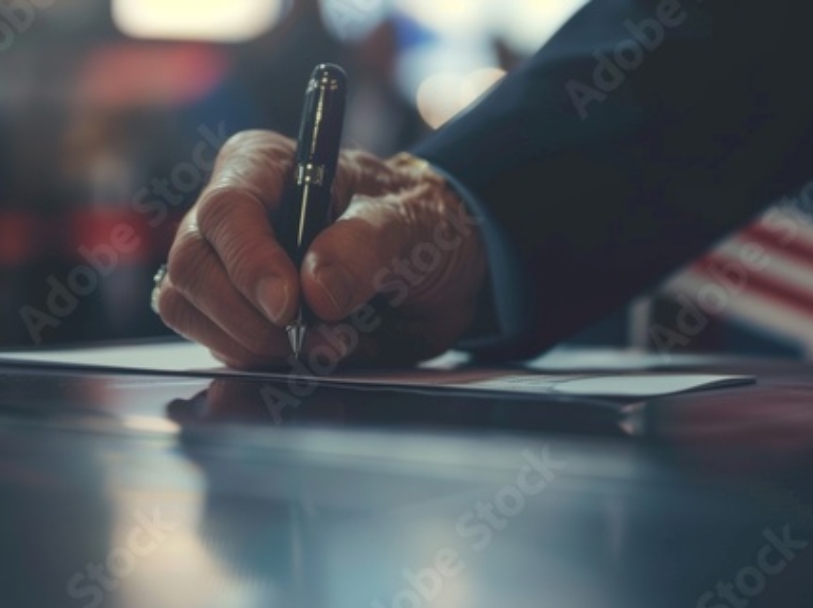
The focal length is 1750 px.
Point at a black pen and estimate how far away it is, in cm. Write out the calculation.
Location: (313, 178)
Opposite edges: (294, 353), (328, 65)
Span in pixels = √((328 − 294)² + (353 − 65)²) = 290 px
True span ≈ 11.1 cm
Depth = focal length × true span ÷ span in pixels = 1750 × 11.1 ÷ 290 = 67.0 cm
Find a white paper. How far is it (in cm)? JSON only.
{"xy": [417, 375], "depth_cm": 64.9}
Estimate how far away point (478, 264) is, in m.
0.762
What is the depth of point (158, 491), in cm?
46.6
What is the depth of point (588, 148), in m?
0.738
